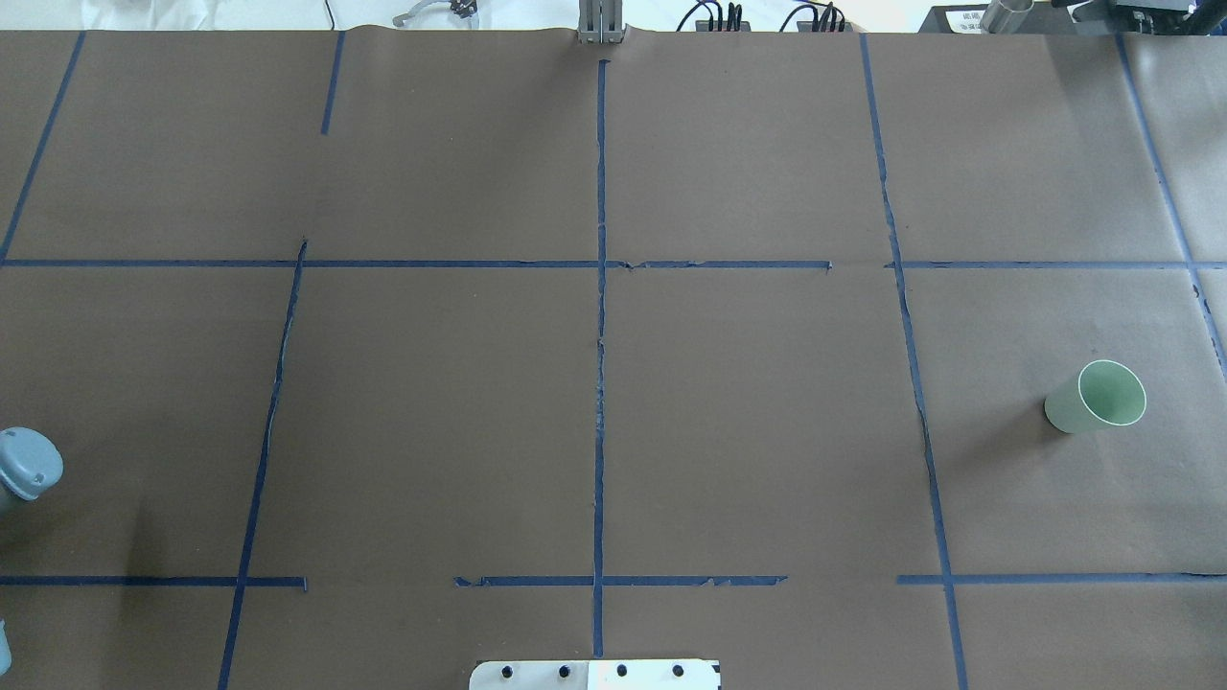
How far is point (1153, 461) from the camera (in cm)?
81.7
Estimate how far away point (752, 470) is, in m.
0.80
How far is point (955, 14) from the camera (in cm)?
110.2
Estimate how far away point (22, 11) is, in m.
1.17
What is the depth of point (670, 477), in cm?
79.6
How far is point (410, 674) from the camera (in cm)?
71.9
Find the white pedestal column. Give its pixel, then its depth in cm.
(544, 674), 70.8 cm
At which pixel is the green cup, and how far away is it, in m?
(1107, 392), 0.797 m
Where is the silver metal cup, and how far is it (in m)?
(1001, 16), 1.075 m
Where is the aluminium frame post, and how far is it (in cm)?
(599, 21), 99.1 cm
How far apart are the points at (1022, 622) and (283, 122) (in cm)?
115.2
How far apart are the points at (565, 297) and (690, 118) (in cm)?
33.7
